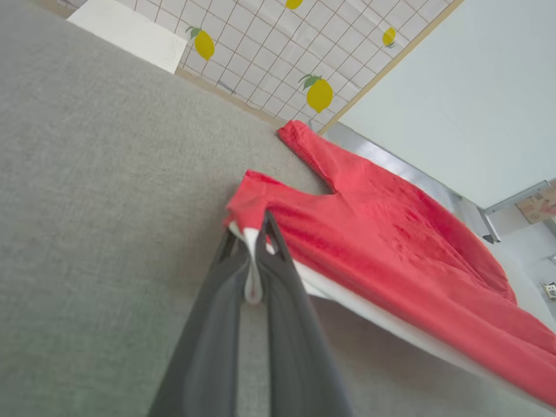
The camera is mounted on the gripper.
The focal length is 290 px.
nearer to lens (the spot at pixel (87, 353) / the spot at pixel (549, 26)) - The spot at pixel (87, 353)
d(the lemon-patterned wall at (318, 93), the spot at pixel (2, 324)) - 810 mm
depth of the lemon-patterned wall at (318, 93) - 785 mm
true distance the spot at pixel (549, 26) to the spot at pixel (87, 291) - 1254 mm
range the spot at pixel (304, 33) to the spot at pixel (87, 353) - 735 mm
